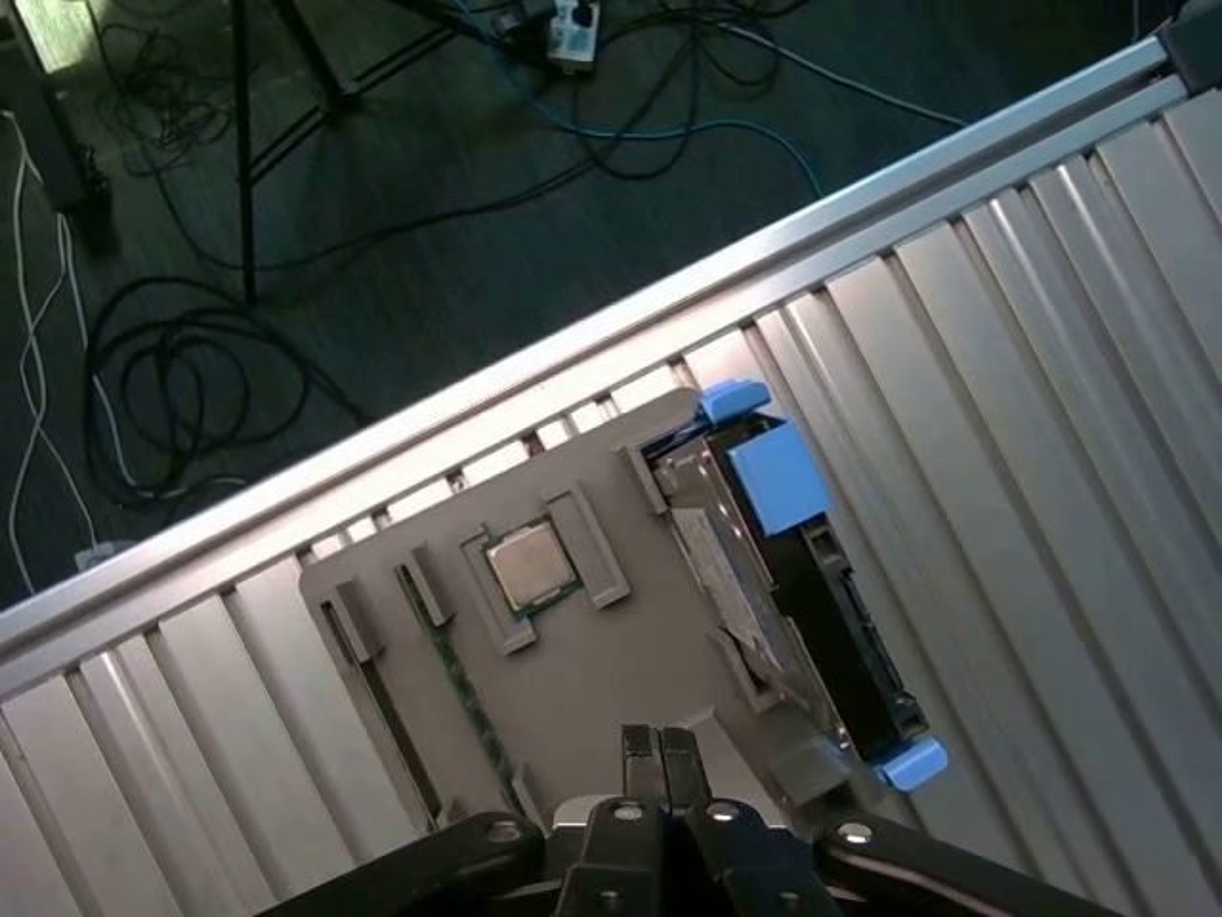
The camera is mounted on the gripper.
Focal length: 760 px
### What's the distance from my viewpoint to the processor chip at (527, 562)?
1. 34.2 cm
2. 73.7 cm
1

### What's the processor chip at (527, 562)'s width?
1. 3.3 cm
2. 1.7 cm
1

